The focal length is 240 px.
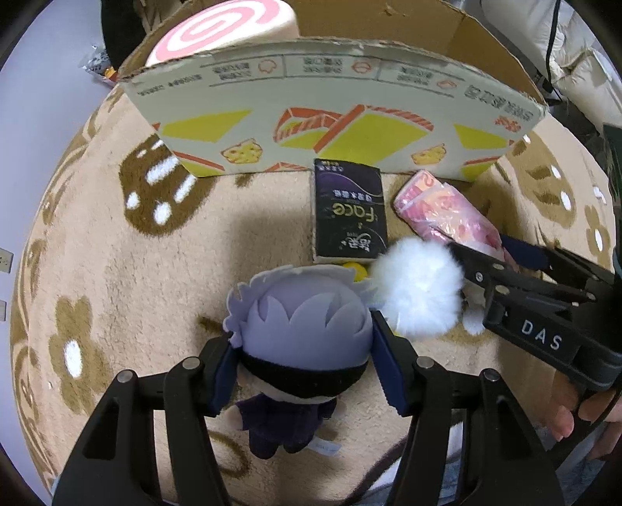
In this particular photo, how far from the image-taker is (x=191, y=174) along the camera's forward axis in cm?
17.3

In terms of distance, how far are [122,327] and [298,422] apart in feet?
0.49

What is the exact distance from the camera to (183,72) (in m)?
0.07

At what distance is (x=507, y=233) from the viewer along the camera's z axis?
0.16 metres

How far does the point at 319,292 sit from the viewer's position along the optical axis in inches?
3.62

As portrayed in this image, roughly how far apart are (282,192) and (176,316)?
11.7 centimetres

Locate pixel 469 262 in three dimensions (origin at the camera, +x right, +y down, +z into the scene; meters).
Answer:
(0.091, 0.005, 0.113)

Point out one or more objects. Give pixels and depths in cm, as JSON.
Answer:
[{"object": "tissue pack", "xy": [350, 210], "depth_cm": 13.9}, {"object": "plush doll", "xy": [299, 335], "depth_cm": 8.4}, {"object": "cardboard box", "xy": [334, 117], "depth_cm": 11.3}, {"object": "rug", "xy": [116, 273], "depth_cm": 14.9}, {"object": "white pompom", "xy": [418, 288], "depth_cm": 11.5}]

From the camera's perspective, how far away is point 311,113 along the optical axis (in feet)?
0.36

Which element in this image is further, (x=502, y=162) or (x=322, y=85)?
(x=502, y=162)

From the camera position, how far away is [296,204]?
0.17 metres

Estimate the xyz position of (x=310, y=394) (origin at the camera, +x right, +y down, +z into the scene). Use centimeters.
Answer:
(0.1, 5.6, 8.5)

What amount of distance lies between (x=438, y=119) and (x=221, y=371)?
0.16 meters

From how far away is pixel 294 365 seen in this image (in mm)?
83

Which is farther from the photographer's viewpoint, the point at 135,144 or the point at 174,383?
the point at 135,144

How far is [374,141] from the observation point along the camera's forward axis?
132 mm

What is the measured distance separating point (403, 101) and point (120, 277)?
0.23m

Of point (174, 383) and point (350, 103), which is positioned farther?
point (350, 103)
